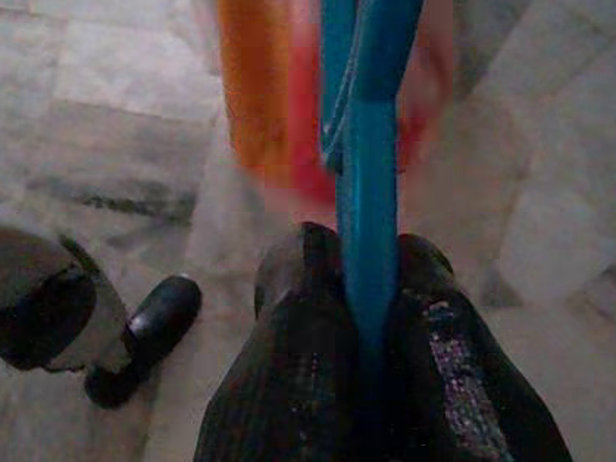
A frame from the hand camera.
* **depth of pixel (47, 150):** 34.6 inches
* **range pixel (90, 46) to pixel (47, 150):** 7.4 inches
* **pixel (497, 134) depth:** 32.2 inches
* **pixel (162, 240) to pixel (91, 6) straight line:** 17.4 inches
